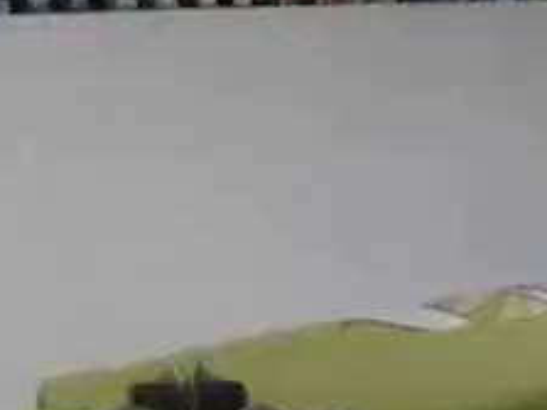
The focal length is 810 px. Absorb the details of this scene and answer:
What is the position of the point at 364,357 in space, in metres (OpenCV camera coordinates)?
(0.029, 0.050, 0.278)

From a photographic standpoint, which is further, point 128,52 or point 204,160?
point 128,52

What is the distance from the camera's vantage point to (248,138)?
0.432 meters

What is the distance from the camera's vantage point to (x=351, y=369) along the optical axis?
0.272 metres

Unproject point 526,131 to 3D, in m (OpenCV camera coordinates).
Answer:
(0.141, -0.042, 0.491)

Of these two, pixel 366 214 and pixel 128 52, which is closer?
pixel 366 214

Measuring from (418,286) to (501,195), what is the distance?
103 millimetres

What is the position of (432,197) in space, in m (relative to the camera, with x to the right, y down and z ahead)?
(0.073, -0.004, 0.402)

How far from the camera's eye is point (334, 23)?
63.2 centimetres

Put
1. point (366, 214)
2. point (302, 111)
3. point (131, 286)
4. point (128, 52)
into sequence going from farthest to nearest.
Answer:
point (128, 52), point (302, 111), point (366, 214), point (131, 286)

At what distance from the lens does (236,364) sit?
0.271 metres

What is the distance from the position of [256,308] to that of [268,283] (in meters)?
0.018

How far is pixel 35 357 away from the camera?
0.856ft

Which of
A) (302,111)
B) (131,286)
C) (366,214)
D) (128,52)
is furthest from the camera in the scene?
(128,52)

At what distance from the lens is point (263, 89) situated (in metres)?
0.498

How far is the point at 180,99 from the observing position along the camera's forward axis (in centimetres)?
46.7

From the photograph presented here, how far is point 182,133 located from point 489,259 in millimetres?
164

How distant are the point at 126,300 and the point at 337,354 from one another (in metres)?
0.078

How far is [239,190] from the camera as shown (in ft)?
1.253

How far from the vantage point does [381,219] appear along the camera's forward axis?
1.240 ft

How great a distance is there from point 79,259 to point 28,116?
0.138m

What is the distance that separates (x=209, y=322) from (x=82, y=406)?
0.068 m
